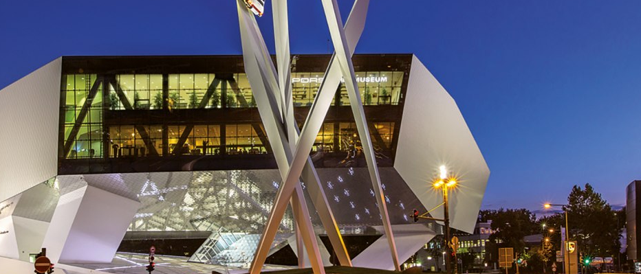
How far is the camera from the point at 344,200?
57.6 m

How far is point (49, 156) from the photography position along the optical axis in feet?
179

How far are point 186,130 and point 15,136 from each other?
41.0 ft

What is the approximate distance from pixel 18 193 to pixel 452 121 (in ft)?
109

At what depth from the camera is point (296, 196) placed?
2436 cm

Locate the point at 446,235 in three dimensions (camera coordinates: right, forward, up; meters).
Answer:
(5.23, 31.24, -4.09)

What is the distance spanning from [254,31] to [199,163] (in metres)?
30.5

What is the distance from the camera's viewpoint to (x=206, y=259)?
59379 millimetres

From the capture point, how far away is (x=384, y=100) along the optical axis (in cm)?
5708

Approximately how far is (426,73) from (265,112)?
34540mm

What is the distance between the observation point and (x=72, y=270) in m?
49.3

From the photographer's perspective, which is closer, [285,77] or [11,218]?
[285,77]

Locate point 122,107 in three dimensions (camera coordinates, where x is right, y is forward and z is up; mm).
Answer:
(-14973, 55917, 2234)

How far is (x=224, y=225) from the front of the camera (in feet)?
193

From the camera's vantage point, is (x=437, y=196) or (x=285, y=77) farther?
(x=437, y=196)

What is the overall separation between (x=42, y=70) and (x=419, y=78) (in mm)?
28262

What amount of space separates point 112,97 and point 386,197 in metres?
22.1

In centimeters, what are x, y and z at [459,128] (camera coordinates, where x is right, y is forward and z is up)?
(1085, 5833, 70)

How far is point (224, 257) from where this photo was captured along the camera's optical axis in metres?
59.3

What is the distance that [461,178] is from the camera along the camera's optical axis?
59.3m

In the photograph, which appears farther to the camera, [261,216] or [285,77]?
[261,216]
